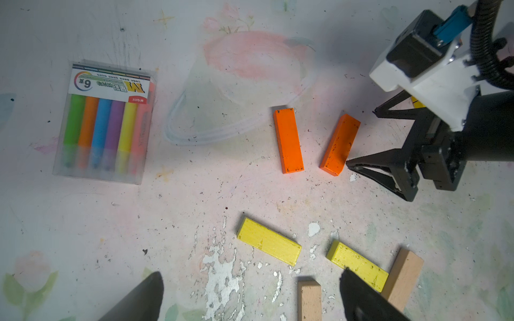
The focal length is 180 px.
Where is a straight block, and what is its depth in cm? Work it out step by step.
Pixel: (288, 140)
Edges: (282, 108), (293, 172)
Size in the image = sqrt((293 - 282)**2 + (172 - 108)**2) = 65 px
True size ~ 8.9 cm
Distance from the camera = focal length * true size / size in the image = 180 * 8.9 / 65 = 24.6 cm
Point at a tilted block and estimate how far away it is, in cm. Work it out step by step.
Pixel: (339, 144)
Edges: (329, 173), (351, 117)
Size in the image = sqrt((351 - 329)**2 + (173 - 117)**2) = 60 px
True size ~ 9.1 cm
Distance from the camera = focal length * true size / size in the image = 180 * 9.1 / 60 = 27.3 cm
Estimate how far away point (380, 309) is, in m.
0.07
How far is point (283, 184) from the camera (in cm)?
27.1
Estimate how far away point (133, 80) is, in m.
0.24
